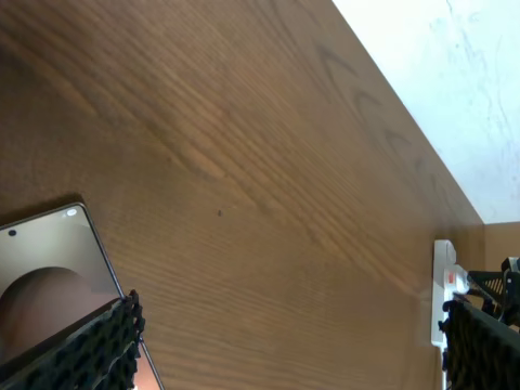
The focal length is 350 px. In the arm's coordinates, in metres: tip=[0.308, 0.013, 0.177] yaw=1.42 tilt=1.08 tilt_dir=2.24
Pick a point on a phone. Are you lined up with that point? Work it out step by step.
Phone: pixel (35, 280)
Going straight down, the gripper lands at: (56, 297)
Error right in the picture: about -0.013 m
Error up in the picture: about 0.010 m
Picture right, in the arm's axes = (cos(yaw), sin(yaw)) = (cos(1.42), sin(1.42)) = (0.150, 0.989)
Picture up, in the arm's axes = (-sin(yaw), cos(yaw)) = (-0.989, 0.150)
Move = error right * picture right + error up * picture up = -0.013 * (0.150, 0.989) + 0.010 * (-0.989, 0.150) = (-0.012, -0.011) m
New position = tip + move = (0.308, 0.013) + (-0.012, -0.011) = (0.296, 0.002) m
Distance to move = sqrt((-0.012)^2 + (-0.011)^2) = 0.016 m
Lined up (within 0.02 m)? 0.016 < 0.02, so yes
